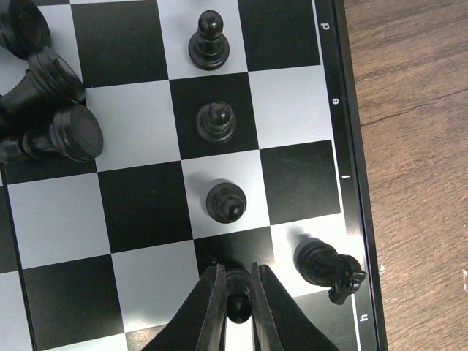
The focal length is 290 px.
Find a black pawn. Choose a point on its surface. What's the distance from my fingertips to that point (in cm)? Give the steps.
Where the fingertips would meet: at (238, 282), depth ≈ 9.5 cm
Black pawn: at (208, 45), depth ≈ 9.9 cm
Forward = object depth - fingertip depth = 9.9 - 9.5 = 0.4 cm
Right of the fingertips ≈ -1.0 cm
Down from the fingertips ≈ -8.1 cm
Total distance = √(forward² + right² + down²) = √(0.4² + (-1.0)² + (-8.1)²) = 8.2 cm
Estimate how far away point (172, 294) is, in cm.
11.3
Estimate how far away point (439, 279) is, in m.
0.149
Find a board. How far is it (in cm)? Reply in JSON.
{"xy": [111, 238], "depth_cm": 10.9}
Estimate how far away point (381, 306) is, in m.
0.127
